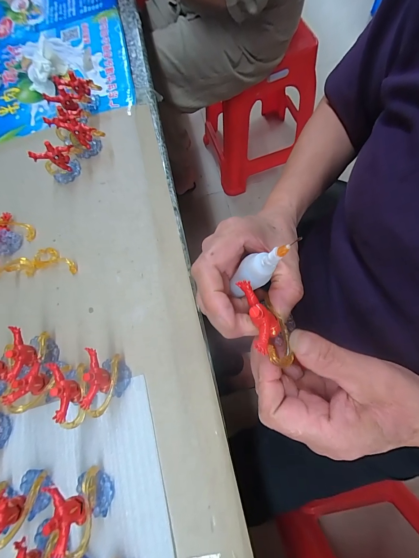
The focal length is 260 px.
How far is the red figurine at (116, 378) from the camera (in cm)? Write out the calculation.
Opposite edges: (93, 349), (93, 417)
Actual size ≈ 6.3 cm
Size in the image = 417 - 349 = 68 px
Distance = focal length · actual size / size in the image = 260 · 6.3 / 68 = 24.1 cm
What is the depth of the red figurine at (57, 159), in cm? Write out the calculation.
Opposite edges: (44, 142), (79, 174)
Actual size ≈ 6.2 cm
Size in the image = √((79 - 44)² + (174 - 142)²) = 47 px
Distance = focal length · actual size / size in the image = 260 · 6.2 / 47 = 34.3 cm
